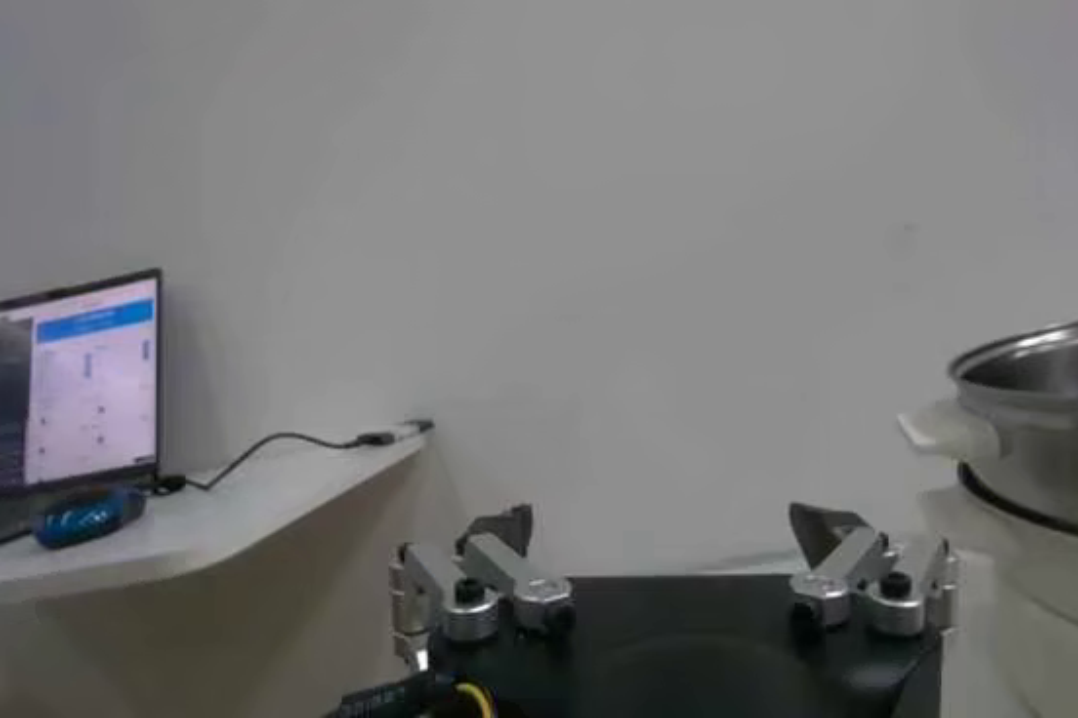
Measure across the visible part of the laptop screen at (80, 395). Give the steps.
Actual size ≈ 23.1 cm
Edges: (80, 285), (80, 478)
Apparent size = 478 − 285 = 193 px
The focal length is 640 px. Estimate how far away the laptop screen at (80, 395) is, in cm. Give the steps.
Depth = focal length × actual size ÷ apparent size = 640 × 23.1 ÷ 193 = 76.6 cm
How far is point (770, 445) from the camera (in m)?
0.687
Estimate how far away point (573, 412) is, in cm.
71.1
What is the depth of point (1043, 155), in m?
0.614
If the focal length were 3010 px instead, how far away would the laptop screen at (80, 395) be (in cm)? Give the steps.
Depth = focal length × actual size ÷ apparent size = 3010 × 23.1 ÷ 193 = 360.3 cm
